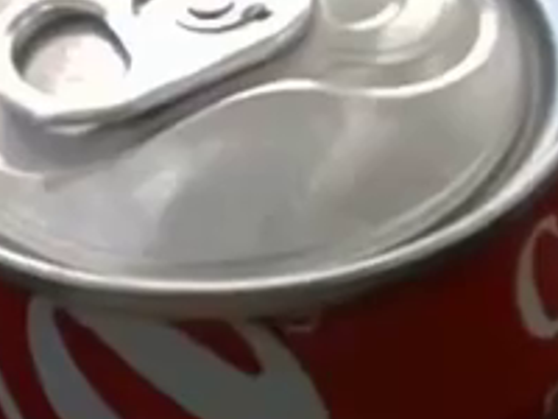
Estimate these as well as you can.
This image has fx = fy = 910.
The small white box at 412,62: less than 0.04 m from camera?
Not in this picture.
Check whether the camera can see a red cola can.
Yes.
